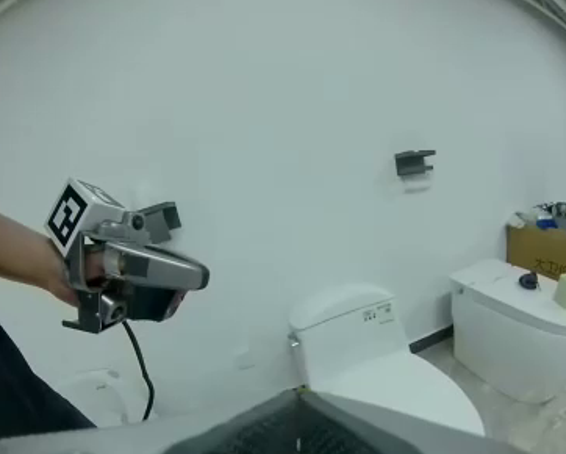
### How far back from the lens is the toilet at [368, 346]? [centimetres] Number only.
72.0

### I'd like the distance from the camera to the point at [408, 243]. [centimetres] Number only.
108.5

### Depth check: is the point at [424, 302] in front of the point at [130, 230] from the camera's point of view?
no

